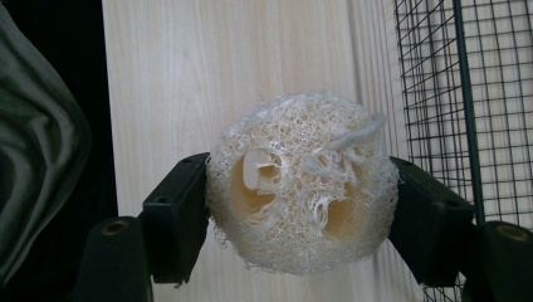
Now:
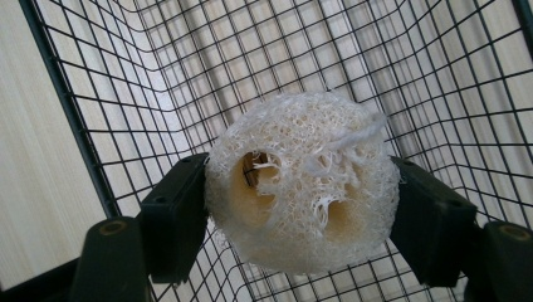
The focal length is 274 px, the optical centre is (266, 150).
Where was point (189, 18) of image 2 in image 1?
[432, 32]
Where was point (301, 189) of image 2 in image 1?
moved
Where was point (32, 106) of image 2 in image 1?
[285, 57]
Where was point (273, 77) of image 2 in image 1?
[483, 92]
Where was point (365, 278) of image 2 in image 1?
hidden
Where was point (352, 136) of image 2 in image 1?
moved
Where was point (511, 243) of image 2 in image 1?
on the gripper
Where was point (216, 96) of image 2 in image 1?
[436, 93]
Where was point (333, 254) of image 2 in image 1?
moved
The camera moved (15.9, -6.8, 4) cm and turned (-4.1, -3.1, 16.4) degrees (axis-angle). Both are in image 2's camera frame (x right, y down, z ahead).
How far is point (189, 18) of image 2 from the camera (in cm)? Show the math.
Match in image 1: (432, 32)
Lens distortion: small
With the camera's turn undone = (432, 32) rotated by (4.1, 3.1, -16.4) degrees = (414, -44)
Parallax in x = 414 − 189 = 225 px
Pixels from centre = 414 − 266 = 148 px
Depth = (focal length × move right − pixels from centre × move ahead) / parallax = (274 × 15.9 − 148 × 4) / 225 = (4356.6 − 592) / 225 = 3764.6 / 225 = 16.7 cm
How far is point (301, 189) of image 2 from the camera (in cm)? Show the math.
Match in image 1: it moved, so can't triangulate
Estimated depth ≈ 7.1 cm
